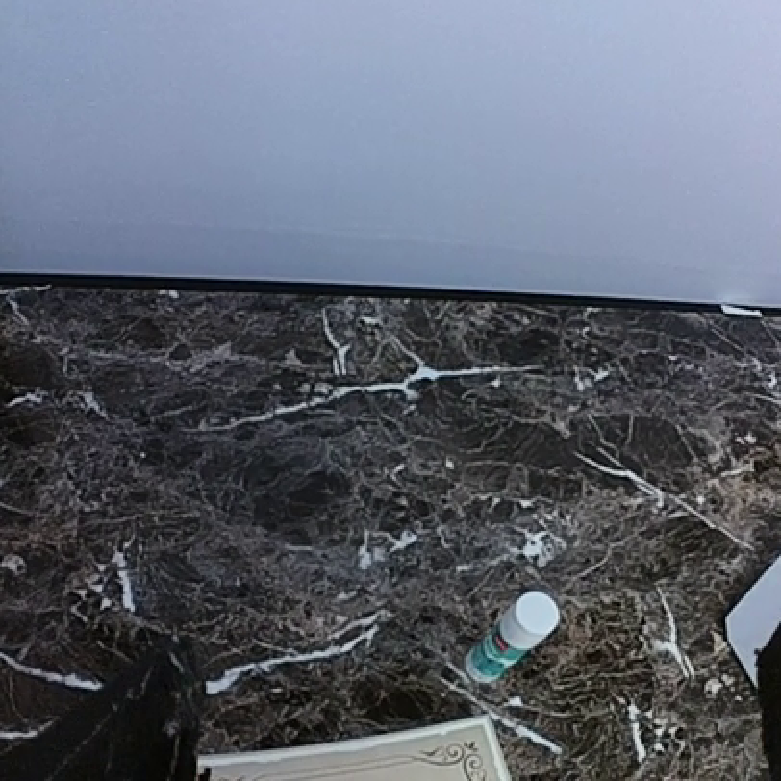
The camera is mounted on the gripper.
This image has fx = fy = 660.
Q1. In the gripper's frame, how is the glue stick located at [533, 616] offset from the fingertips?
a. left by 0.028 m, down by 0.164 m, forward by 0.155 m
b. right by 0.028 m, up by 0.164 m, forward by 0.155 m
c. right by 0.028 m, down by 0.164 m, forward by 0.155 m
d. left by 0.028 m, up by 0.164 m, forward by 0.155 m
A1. c. right by 0.028 m, down by 0.164 m, forward by 0.155 m

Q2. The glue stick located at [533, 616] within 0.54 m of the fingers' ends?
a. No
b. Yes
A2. b. Yes

